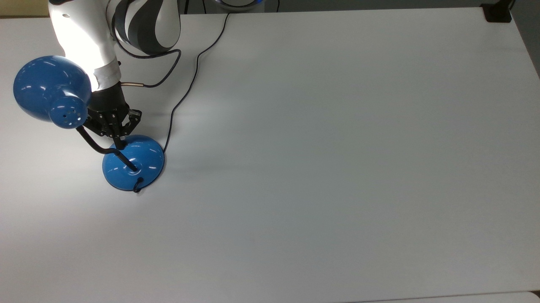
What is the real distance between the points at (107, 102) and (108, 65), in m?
0.08
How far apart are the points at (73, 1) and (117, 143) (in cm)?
33.1
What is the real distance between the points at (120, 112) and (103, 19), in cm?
19.9
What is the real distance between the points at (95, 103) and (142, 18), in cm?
20.3
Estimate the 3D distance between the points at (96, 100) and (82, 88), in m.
0.05
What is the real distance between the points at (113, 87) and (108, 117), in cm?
8.1
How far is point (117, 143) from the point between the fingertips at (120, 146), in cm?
2.3
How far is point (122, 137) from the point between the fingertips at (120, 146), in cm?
3.5
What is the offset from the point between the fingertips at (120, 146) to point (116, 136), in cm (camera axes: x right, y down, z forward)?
0.1, -2.2, -2.7
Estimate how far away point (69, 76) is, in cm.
68.0
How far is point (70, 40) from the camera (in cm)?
63.3
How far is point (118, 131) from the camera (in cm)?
81.8
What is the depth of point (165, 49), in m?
0.70
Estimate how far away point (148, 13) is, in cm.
64.4
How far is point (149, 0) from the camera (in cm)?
64.7
